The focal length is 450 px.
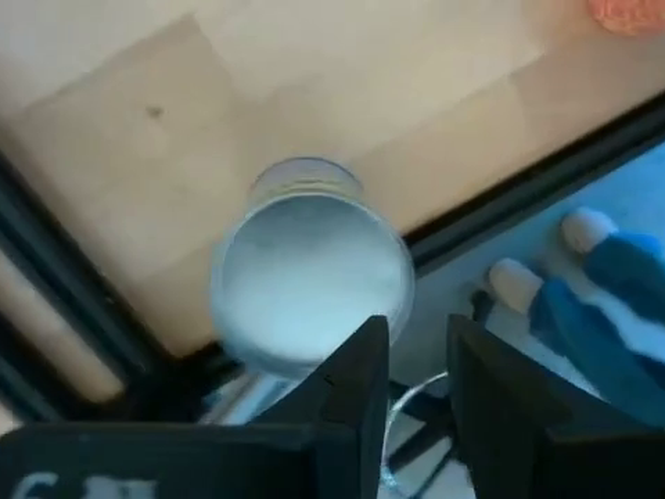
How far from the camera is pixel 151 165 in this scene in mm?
226

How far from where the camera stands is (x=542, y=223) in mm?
1080

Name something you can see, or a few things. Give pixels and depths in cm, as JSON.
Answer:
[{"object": "silver-topped can", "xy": [311, 277], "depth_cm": 15.0}]

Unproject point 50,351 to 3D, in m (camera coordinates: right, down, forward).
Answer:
(-0.143, 0.052, 0.239)

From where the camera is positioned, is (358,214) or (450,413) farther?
(450,413)

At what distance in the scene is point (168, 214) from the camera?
0.767ft

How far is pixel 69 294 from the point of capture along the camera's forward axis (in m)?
0.222

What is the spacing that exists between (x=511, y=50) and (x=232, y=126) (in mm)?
147

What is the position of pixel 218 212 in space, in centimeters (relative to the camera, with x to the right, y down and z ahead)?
(-5.8, -1.9, 23.6)

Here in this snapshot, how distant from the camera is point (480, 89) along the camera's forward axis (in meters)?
0.228

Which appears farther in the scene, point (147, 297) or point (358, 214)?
point (147, 297)

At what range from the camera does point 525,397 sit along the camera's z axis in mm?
63

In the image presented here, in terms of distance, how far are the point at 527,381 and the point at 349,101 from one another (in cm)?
18.5

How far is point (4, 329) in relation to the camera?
229mm

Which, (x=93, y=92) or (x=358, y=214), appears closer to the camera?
(x=358, y=214)

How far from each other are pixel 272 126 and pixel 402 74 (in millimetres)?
70

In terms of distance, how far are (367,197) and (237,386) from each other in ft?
0.379

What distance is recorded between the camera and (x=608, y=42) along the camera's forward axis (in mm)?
227
